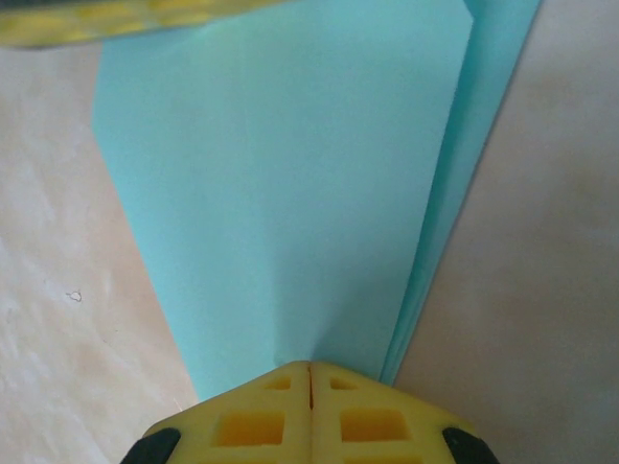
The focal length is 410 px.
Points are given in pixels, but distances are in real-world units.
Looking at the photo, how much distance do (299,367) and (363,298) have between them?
21mm

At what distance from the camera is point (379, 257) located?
8.0 cm

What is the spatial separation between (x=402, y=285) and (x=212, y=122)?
2.15 inches

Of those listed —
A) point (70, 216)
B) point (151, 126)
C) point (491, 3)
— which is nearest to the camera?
point (491, 3)

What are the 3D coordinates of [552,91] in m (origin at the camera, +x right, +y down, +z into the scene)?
(0.039, -0.023, 0.066)

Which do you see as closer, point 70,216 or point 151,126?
point 151,126

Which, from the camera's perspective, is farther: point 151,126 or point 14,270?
point 14,270

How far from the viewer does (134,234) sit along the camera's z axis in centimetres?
11.4

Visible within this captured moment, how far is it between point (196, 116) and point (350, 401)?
0.070 m

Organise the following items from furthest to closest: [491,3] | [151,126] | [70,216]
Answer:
[70,216] > [151,126] > [491,3]

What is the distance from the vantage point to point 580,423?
7.1cm

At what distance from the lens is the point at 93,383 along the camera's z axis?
13.3 centimetres

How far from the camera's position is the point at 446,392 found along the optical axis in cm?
8.1

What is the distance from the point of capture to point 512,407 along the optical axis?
0.076 m

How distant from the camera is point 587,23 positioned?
6.3 cm

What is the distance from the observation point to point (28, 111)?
128 mm

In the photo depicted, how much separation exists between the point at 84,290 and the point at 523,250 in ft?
0.405

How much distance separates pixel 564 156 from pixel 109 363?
133 mm

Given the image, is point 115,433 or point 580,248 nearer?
point 580,248

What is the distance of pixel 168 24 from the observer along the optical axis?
78 millimetres

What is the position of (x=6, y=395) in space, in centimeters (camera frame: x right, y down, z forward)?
(-11.9, 6.5, 16.0)

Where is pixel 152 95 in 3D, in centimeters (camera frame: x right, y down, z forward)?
(-3.9, -3.4, 10.0)

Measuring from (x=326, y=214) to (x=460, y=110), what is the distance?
31 mm
